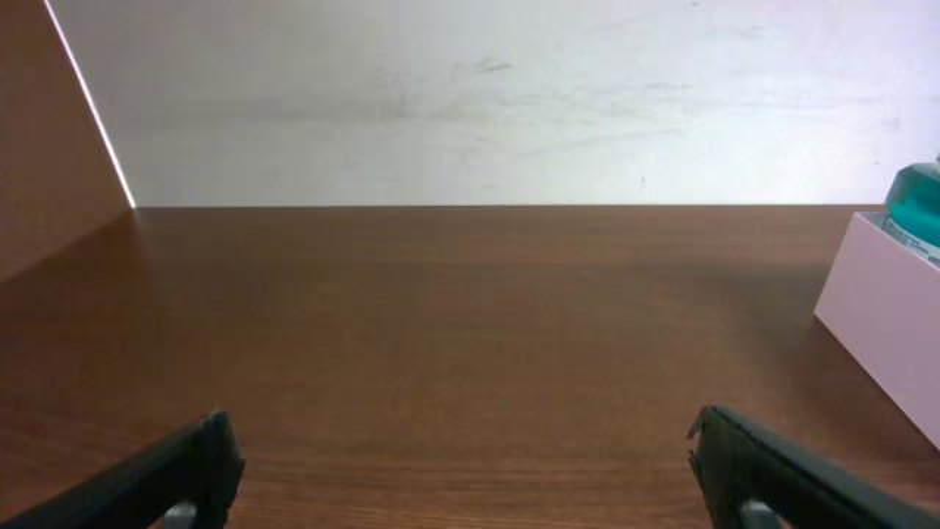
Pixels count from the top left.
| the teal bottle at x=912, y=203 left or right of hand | Right. |
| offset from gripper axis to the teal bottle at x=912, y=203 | 289 millimetres to the right, then 27 millimetres down. |
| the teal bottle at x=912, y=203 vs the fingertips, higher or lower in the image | Higher. |
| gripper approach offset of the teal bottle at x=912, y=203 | 226 millimetres. |
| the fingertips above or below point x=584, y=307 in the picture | Below. |
